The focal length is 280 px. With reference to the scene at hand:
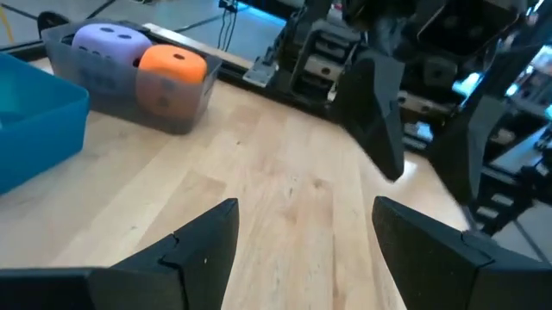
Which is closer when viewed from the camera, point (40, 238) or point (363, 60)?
point (363, 60)

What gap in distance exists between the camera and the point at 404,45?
0.641 feet

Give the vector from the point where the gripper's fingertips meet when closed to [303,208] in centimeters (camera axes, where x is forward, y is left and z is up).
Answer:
(23.8, -2.1, -4.4)

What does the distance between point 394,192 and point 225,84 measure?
0.375 metres

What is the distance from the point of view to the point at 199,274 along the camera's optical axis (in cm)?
6.8

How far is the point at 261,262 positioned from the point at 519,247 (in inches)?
95.15

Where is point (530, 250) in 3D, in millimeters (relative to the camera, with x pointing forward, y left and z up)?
(1943, -1775, -647)

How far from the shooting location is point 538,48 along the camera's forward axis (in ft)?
1.435

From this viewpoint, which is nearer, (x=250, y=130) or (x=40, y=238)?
(x=40, y=238)

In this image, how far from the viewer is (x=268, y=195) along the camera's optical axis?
1.138 ft

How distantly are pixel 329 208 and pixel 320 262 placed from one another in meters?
0.087

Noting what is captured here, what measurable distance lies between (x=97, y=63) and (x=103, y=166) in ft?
0.465

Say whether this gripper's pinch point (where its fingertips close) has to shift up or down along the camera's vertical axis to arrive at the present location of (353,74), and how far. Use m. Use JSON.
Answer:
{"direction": "up", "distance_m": 0.076}

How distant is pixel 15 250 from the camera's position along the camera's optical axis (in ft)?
0.689

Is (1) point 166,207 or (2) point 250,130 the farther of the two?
(2) point 250,130

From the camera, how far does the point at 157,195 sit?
0.293 meters

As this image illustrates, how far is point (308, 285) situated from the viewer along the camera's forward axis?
266 mm

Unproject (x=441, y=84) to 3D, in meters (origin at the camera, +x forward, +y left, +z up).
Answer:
(0.198, -0.116, 0.053)

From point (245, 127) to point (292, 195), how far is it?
0.157 m

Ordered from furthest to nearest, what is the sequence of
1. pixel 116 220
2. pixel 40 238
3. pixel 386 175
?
pixel 116 220 → pixel 40 238 → pixel 386 175

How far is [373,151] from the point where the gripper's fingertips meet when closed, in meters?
0.078

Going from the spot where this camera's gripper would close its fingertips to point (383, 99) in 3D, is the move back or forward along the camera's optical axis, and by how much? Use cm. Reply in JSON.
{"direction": "forward", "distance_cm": 6.0}

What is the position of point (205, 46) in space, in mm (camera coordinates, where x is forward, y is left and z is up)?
(691, 180, 279)

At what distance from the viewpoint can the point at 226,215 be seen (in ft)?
0.289

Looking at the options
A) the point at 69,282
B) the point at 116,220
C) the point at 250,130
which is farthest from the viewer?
the point at 250,130

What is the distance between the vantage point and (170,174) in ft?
1.057

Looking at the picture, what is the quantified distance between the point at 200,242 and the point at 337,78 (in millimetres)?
169
